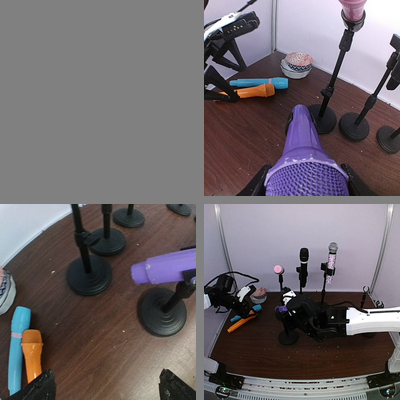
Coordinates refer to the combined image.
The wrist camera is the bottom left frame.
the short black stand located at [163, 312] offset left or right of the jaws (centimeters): 12.3 right
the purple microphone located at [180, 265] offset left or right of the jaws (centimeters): 6.9 right
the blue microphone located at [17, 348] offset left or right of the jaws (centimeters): 20.0 left
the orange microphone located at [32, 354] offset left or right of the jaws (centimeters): 15.2 left
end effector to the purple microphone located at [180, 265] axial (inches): 2.3
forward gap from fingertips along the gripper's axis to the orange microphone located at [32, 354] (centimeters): 11.9
